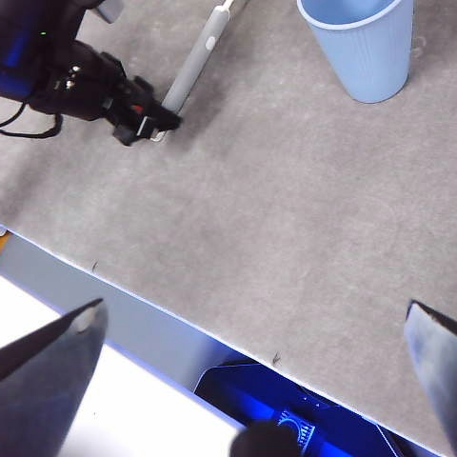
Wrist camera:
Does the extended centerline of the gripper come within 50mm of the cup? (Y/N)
N
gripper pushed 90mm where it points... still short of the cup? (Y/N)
Y
